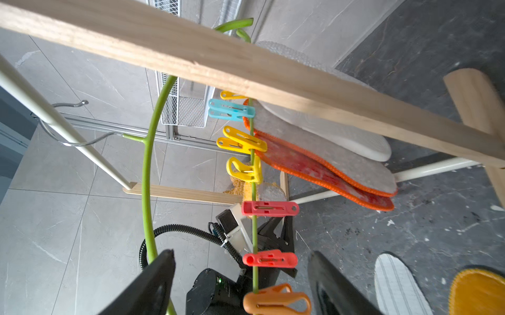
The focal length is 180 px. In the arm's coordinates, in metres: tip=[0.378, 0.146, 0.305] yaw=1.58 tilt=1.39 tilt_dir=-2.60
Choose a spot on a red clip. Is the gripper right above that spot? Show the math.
Red clip: pixel (274, 258)
Going straight down, the gripper lands: right of the picture
Error right in the picture ~ -0.056 m
Error up in the picture ~ 0.005 m
Picture right, in the arm's axes = (cos(yaw), sin(yaw)) = (cos(1.58), sin(1.58)) = (-0.009, 1.000)
Picture up, in the arm's axes = (-sin(yaw), cos(yaw)) = (-1.000, -0.009)
Move = error right * picture right + error up * picture up = -0.056 * (-0.009, 1.000) + 0.005 * (-1.000, -0.009) = (-0.004, -0.056) m
New position = tip + move = (0.378, 0.146) + (-0.004, -0.056) = (0.374, 0.090) m
Length of the move = sqrt((-0.004)**2 + (-0.056)**2) = 0.056 m
Lined up (within 0.02 m)? 0.056 >= 0.02, so no
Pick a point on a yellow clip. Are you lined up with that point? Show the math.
Yellow clip: pixel (250, 174)
Going straight down, the gripper lands: right of the picture
Error right in the picture ~ -0.056 m
Error up in the picture ~ 0.079 m
Picture right, in the arm's axes = (cos(yaw), sin(yaw)) = (cos(1.58), sin(1.58)) = (-0.009, 1.000)
Picture up, in the arm's axes = (-sin(yaw), cos(yaw)) = (-1.000, -0.009)
Move = error right * picture right + error up * picture up = -0.056 * (-0.009, 1.000) + 0.079 * (-1.000, -0.009) = (-0.078, -0.057) m
New position = tip + move = (0.378, 0.146) + (-0.078, -0.057) = (0.300, 0.089) m
Length of the move = sqrt((-0.078)**2 + (-0.057)**2) = 0.097 m
Lined up (within 0.02 m)? 0.097 >= 0.02, so no
